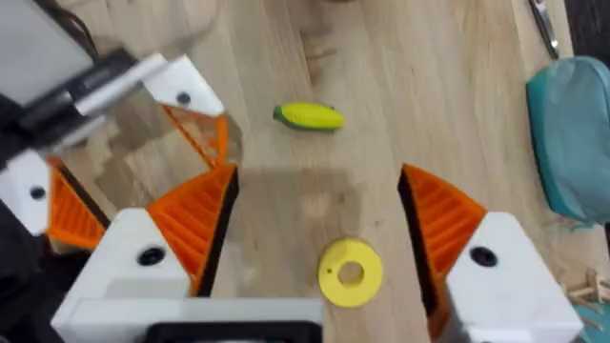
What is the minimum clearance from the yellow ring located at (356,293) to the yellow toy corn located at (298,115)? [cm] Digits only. 15
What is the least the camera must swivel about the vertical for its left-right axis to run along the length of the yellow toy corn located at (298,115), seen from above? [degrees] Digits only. 3
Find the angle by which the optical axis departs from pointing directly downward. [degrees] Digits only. 9
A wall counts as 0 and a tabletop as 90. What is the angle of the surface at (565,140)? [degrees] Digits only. 27
